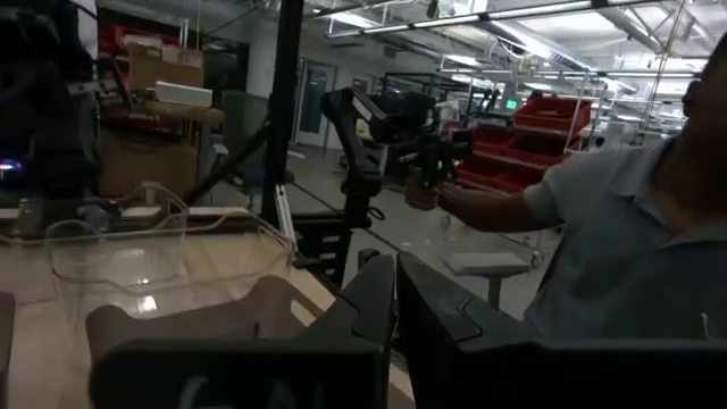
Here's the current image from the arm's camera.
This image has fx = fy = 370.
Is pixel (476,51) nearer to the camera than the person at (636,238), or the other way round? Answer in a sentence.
Weighing the person at (636,238) against pixel (476,51) for camera distance, the nearer is the person at (636,238).

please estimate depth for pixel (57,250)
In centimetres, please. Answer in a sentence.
The distance between the lens and pixel (57,250) is 58 centimetres.

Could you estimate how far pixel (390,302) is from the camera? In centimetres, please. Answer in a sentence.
Along the camera's viewing axis, pixel (390,302) is 7 centimetres out.

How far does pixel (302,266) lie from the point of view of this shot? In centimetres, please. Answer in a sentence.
From the viewpoint of this photo, pixel (302,266) is 69 centimetres away.

